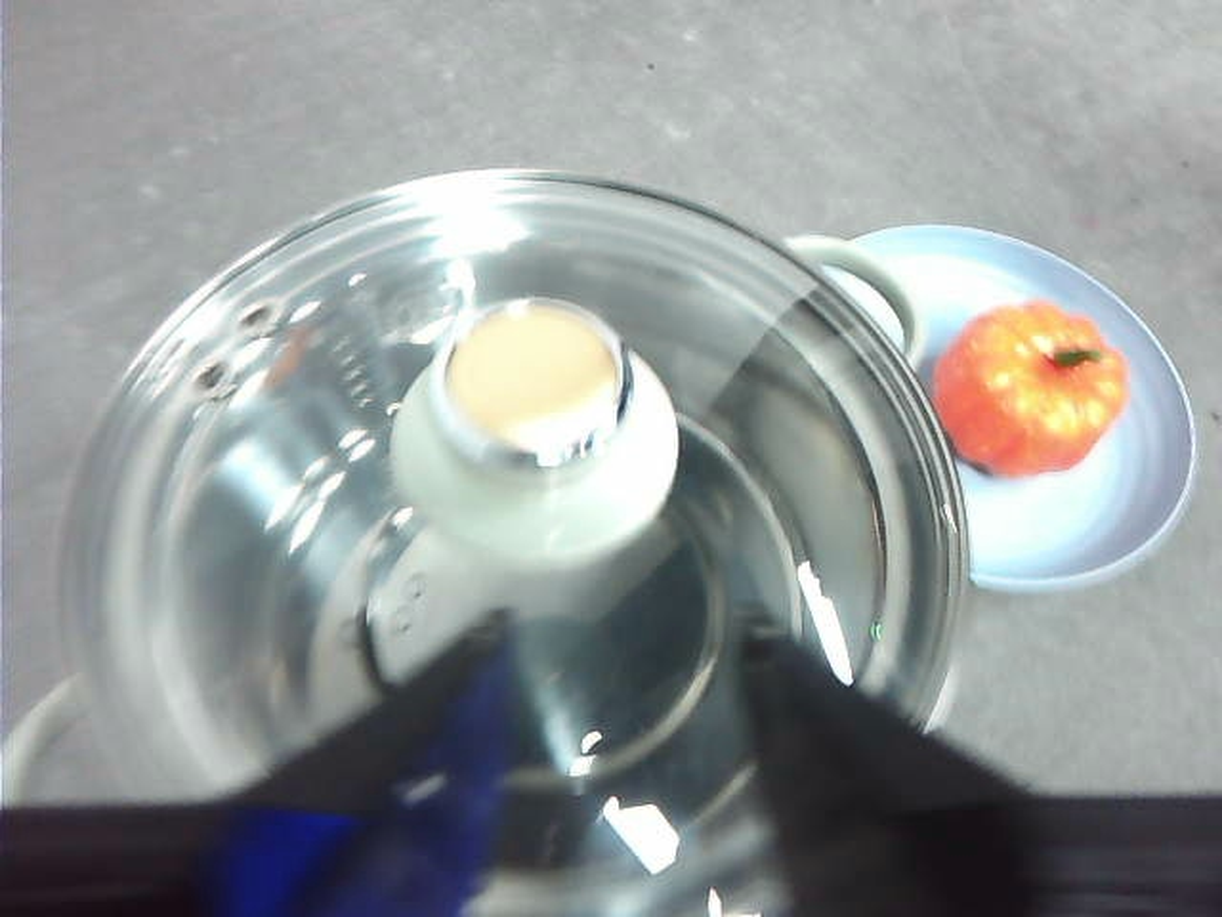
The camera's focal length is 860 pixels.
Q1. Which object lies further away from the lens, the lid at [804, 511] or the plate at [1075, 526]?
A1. The plate is the farther one.

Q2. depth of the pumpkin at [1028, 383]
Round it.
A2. Approximately 37 cm.

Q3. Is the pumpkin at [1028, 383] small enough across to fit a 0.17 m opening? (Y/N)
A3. Y

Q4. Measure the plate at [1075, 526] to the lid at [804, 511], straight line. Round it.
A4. 18 cm

